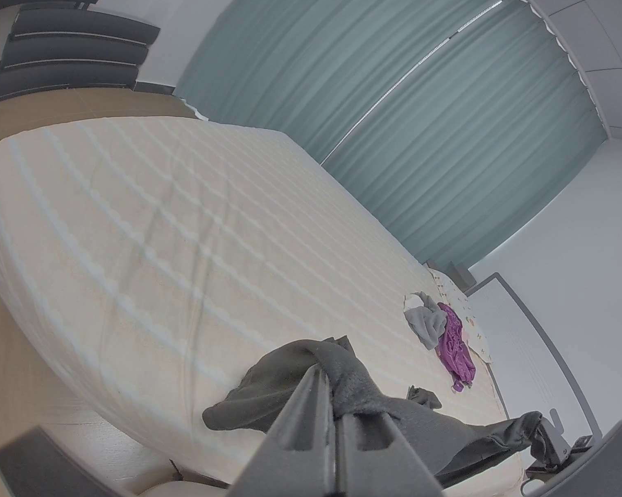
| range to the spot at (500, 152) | 1.249 m |
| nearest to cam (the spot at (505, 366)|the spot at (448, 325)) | the spot at (448, 325) |
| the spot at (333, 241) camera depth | 0.694 m |
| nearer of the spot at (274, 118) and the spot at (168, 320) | the spot at (168, 320) |
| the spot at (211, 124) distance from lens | 0.695 m |
